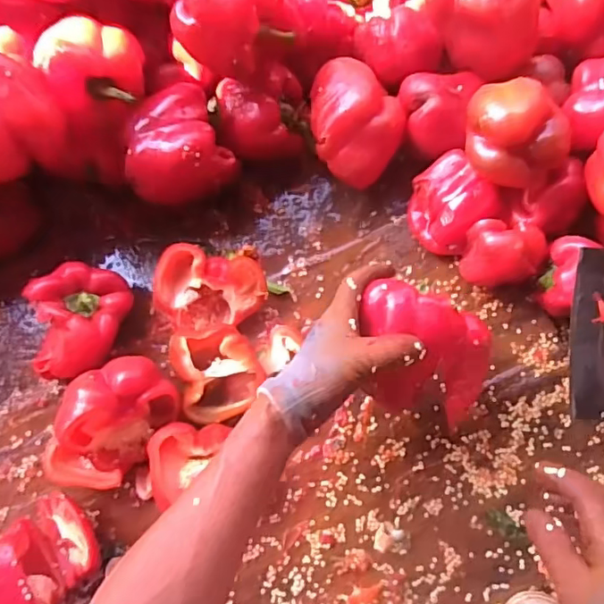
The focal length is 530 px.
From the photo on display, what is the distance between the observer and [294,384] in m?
0.384

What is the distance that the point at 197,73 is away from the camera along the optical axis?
0.558 m

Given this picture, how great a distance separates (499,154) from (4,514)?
1.939ft

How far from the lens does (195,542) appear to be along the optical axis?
324 millimetres

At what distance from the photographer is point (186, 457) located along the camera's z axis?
48.7cm

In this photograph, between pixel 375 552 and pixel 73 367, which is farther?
pixel 73 367

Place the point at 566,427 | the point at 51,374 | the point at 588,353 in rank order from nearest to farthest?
the point at 588,353 < the point at 566,427 < the point at 51,374

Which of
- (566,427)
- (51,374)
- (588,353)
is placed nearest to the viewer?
(588,353)

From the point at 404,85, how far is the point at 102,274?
13.91 inches

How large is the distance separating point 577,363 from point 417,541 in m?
0.227

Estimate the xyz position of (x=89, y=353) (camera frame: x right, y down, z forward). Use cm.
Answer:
(-20.2, 5.2, 54.3)

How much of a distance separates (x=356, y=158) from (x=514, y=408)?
0.291 metres

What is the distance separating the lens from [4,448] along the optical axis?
583 mm

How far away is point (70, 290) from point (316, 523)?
33.1cm

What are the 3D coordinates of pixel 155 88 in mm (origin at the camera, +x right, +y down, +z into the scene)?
(-146, -219, 579)

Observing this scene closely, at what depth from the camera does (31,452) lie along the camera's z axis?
1.885 ft

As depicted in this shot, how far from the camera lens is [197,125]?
0.519 m

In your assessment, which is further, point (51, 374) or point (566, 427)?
point (51, 374)

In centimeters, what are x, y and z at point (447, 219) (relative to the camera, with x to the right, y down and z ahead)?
(14.1, -7.8, 49.5)

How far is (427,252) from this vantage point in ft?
1.806

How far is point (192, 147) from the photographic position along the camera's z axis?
19.97 inches

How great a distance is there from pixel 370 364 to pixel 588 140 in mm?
299

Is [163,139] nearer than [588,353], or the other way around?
[588,353]
